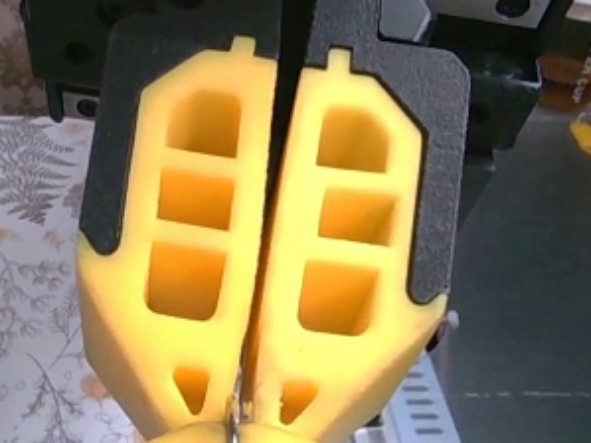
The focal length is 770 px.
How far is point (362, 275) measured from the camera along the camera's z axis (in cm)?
11.2

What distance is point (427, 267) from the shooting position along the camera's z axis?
112 millimetres

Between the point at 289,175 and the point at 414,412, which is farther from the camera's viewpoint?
the point at 414,412

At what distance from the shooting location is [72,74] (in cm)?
15.3

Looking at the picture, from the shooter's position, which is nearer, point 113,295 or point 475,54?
point 113,295

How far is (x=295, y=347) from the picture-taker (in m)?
0.106

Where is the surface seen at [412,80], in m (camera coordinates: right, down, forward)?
(0.018, -0.022, 0.119)

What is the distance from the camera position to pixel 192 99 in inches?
4.54

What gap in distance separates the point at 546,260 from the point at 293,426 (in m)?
0.581

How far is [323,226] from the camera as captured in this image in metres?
0.118

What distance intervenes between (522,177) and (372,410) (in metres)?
0.654

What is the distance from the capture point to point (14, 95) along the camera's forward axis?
0.760 meters

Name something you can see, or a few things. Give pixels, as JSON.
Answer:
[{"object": "keyring", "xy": [232, 432]}]

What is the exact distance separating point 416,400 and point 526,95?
0.399m

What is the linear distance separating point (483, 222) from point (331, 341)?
592 mm

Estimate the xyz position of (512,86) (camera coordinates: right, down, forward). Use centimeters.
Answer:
(4.1, -2.6, 15.2)

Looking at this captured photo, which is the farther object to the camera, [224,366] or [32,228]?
[32,228]

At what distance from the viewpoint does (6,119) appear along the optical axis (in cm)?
69.5
